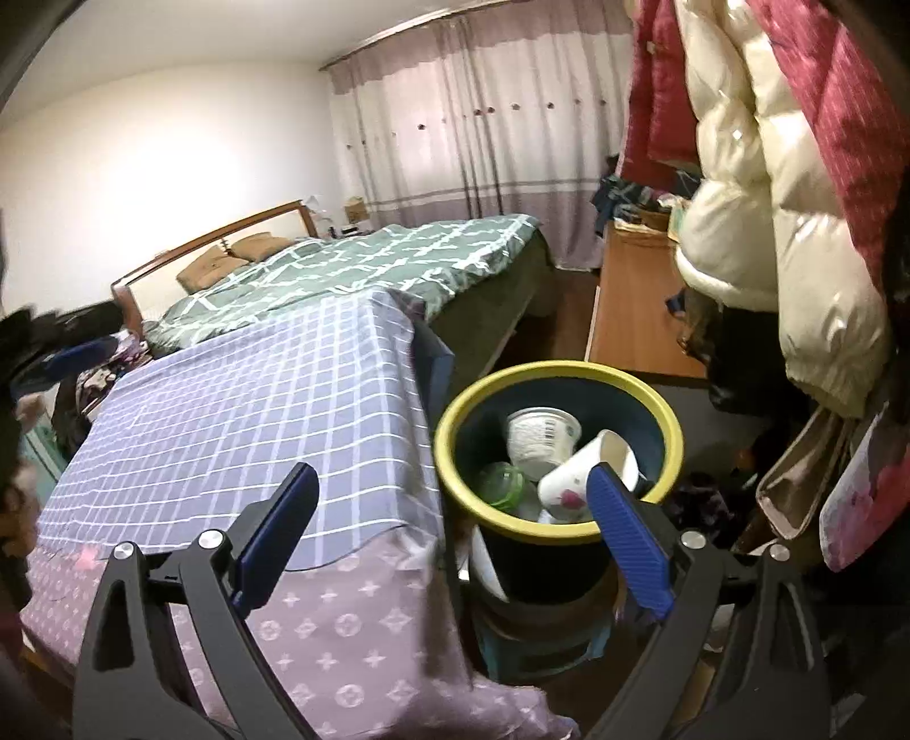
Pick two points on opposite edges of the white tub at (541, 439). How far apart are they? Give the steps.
Actual size ≈ 8.4 cm
Edge pixels: (509, 458), (570, 414)
Size in the image = √((570 - 509)² + (458 - 414)²) = 75 px
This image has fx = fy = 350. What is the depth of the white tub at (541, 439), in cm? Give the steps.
Depth = focal length × actual size / size in the image = 350 × 8.4 / 75 = 39.2 cm
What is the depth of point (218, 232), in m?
2.135
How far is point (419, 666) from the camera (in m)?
0.124
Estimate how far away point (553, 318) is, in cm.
220.1
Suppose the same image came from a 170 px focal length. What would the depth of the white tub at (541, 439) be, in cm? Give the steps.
Depth = focal length × actual size / size in the image = 170 × 8.4 / 75 = 19.0 cm
